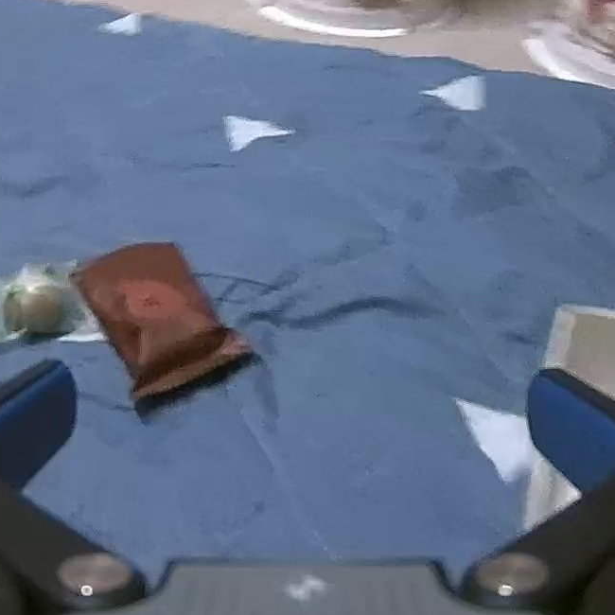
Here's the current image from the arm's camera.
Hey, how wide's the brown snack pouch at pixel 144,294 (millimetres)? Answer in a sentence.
Edge to edge, the brown snack pouch at pixel 144,294 spans 47 millimetres.
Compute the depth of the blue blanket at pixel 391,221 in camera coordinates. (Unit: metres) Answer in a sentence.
The camera is separated from the blue blanket at pixel 391,221 by 0.352 metres.
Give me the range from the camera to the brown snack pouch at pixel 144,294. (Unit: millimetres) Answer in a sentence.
Looking through the camera, the brown snack pouch at pixel 144,294 is about 303 millimetres away.
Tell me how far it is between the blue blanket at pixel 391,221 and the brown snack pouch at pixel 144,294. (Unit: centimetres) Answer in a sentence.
Going straight from the blue blanket at pixel 391,221 to the brown snack pouch at pixel 144,294 covers 12.8 centimetres.
